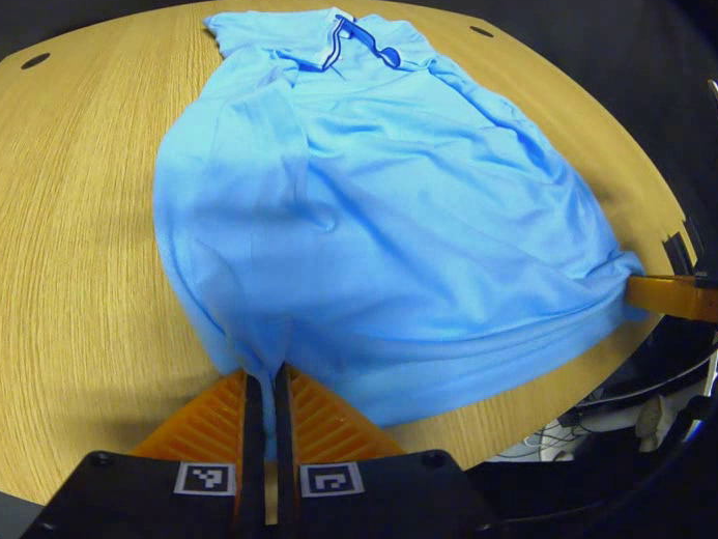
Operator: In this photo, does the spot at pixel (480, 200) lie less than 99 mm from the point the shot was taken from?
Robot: nope
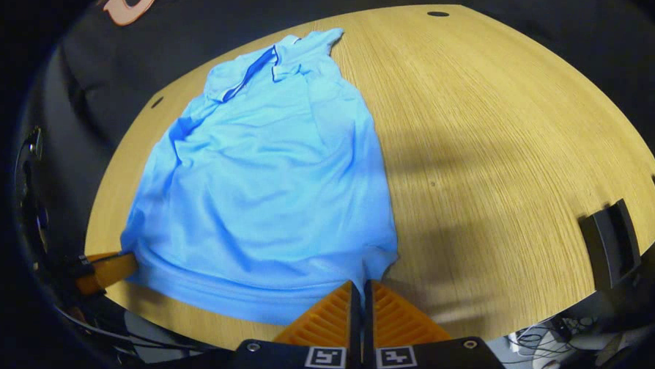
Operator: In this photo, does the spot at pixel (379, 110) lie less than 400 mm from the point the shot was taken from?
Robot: yep
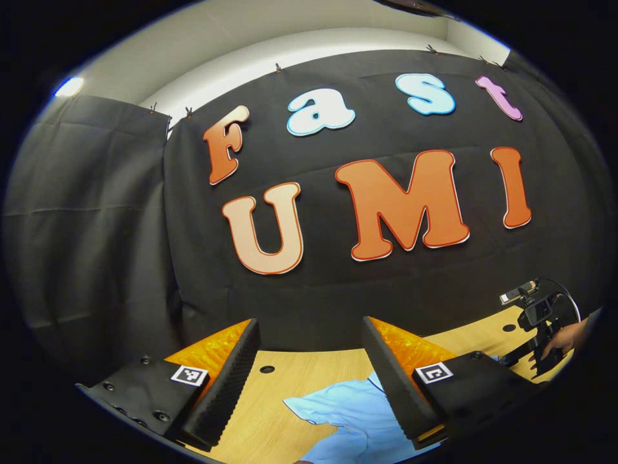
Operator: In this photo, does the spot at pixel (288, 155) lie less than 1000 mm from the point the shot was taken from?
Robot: yep
